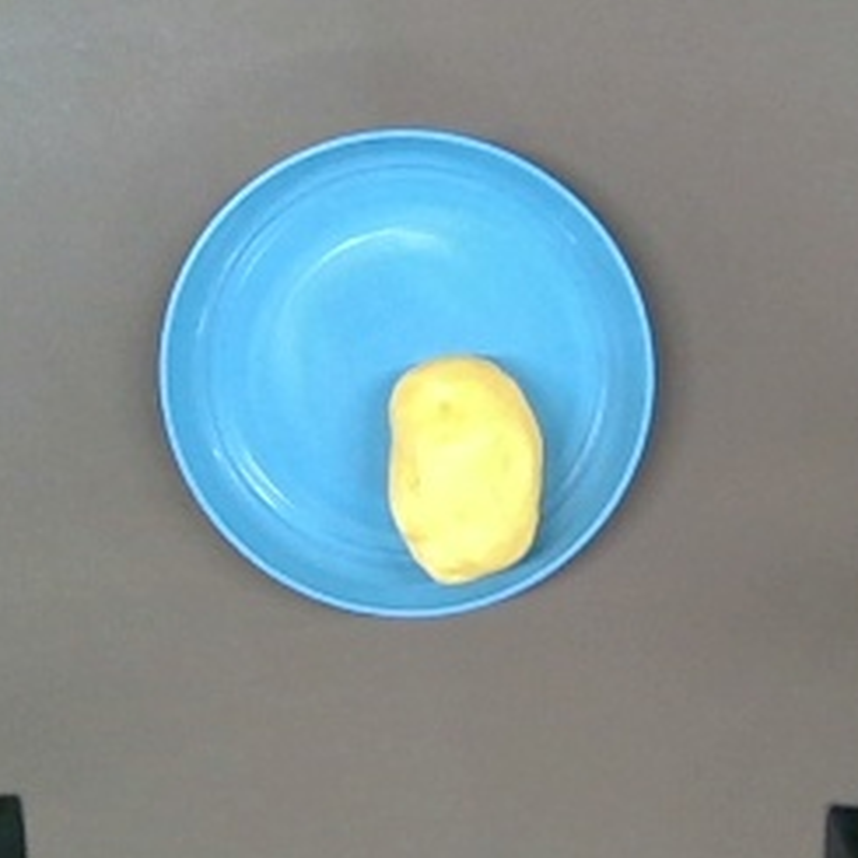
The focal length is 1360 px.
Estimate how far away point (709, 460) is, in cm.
57.3
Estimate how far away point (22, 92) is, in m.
0.559
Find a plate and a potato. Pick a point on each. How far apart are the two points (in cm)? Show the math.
Plate: at (306, 334), depth ≈ 56.2 cm
Potato: at (460, 474), depth ≈ 52.4 cm
Offset in the image plane ≈ 8.5 cm
Depth offset = 56.2 − 52.4 = 3.8 cm
Straight-line distance = √(offset in the image plane² + depth offset²) = √(8.5² + 3.8²) = 9.3 cm
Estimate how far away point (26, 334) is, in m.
0.571
